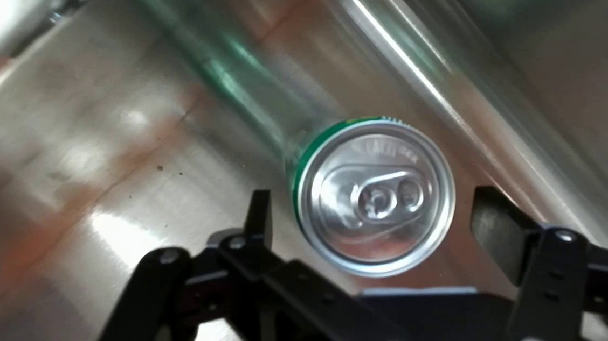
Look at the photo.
As for point 334,295 and point 320,11, the farther away is point 320,11.
Point 282,116 and point 280,75 are 2.1 cm apart.
The camera is separated from point 143,198 by 20.4 cm.
The range from the camera to point 503,318 is 9.0 cm.
In this image, the depth of point 282,116 is roughly 20.9 cm.
The distance from point 143,198 to point 503,318 is 17.3 cm.
The scene depth at point 280,75 is 20.7 cm.
